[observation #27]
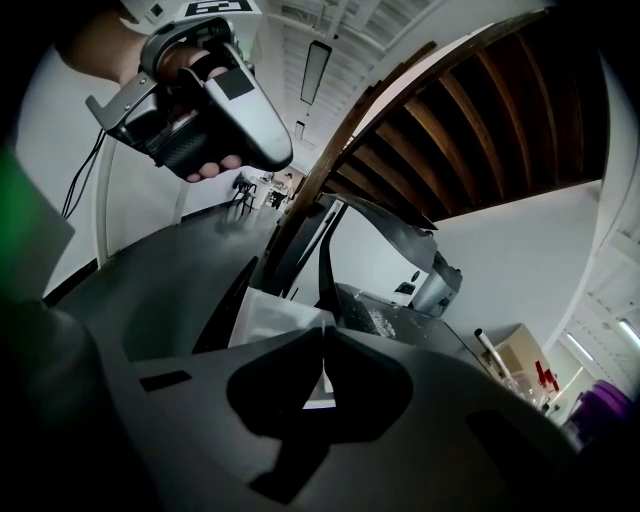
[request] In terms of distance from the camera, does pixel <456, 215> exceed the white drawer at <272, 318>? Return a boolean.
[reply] true
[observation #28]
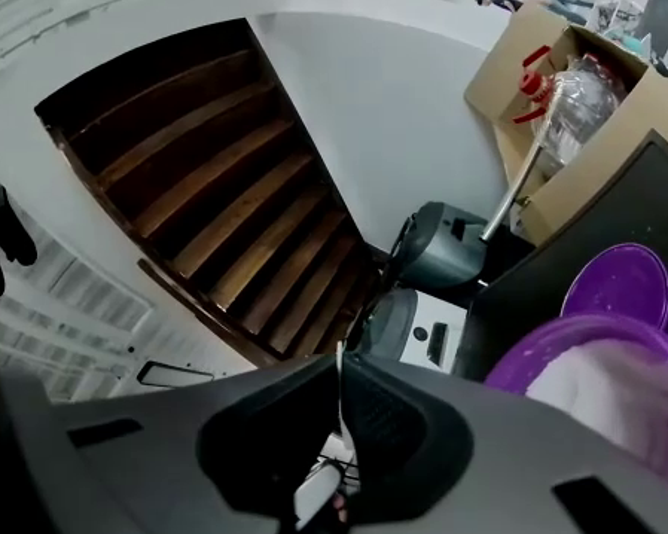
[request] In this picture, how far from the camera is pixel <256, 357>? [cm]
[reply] 175.0 cm
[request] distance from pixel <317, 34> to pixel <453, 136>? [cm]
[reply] 99.1 cm
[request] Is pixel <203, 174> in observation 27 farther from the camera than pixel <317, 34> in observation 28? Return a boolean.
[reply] false
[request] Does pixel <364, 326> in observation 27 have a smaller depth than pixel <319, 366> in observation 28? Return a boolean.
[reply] false
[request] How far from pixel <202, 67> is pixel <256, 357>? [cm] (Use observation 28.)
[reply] 201.3 cm
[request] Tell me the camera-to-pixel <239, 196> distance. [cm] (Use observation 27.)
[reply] 311.6 cm
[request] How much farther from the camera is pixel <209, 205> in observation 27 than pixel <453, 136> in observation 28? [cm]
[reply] 108.9 cm
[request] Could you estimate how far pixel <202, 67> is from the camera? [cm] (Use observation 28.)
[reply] 84.4 cm
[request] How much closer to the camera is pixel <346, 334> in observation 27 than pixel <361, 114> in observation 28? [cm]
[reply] 110.6 cm
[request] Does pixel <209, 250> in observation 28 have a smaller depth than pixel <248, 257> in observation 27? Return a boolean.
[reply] true
